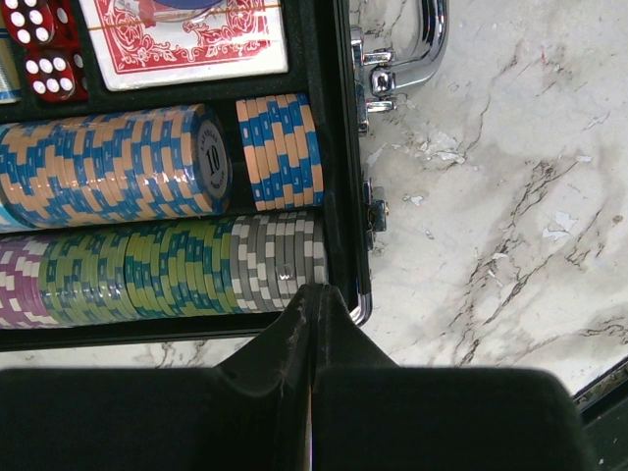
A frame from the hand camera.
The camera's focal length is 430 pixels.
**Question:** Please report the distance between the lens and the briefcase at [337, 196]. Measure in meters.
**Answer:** 0.146 meters

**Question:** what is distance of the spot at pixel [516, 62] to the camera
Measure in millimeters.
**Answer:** 160 millimeters

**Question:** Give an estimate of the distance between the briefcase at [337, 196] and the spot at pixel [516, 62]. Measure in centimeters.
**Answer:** 9.0 centimeters

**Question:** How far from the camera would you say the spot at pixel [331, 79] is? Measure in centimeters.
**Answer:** 13.3 centimeters

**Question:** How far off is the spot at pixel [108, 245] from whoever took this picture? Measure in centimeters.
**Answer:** 16.6 centimeters

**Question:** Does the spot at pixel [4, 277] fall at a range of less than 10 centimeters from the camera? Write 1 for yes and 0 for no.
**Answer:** 0

